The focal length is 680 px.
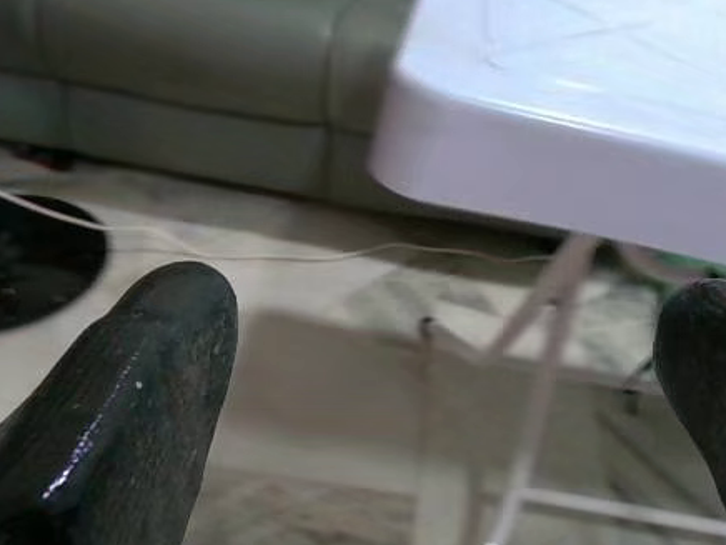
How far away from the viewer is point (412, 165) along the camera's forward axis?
0.766ft

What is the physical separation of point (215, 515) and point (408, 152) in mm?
772

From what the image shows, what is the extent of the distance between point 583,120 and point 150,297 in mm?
181

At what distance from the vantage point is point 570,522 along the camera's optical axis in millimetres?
931

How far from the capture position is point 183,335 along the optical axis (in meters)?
0.080

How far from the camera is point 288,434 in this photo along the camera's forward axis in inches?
39.02

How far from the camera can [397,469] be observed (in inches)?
38.07

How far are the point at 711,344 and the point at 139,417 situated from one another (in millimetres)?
69

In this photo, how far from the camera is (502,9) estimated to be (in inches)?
12.97

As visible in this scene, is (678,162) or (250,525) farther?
(250,525)

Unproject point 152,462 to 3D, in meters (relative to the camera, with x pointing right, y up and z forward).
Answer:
(-0.021, -0.019, 0.071)

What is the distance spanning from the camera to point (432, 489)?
3.114 feet

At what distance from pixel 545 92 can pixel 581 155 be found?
1.30 inches

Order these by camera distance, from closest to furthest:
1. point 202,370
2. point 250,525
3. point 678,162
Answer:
point 202,370
point 678,162
point 250,525

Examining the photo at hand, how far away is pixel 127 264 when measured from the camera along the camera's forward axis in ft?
4.042

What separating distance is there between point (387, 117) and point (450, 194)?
1.45 inches

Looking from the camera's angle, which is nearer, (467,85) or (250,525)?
(467,85)

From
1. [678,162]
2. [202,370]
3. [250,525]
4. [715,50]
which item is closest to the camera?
[202,370]

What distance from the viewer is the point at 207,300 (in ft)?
0.298

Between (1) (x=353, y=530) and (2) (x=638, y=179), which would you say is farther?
(1) (x=353, y=530)

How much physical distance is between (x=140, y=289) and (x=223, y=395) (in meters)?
0.022

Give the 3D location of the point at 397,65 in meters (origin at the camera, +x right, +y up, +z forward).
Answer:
(0.013, 0.074, 0.242)

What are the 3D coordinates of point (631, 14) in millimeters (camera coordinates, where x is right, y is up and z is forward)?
(151, 145, 369)
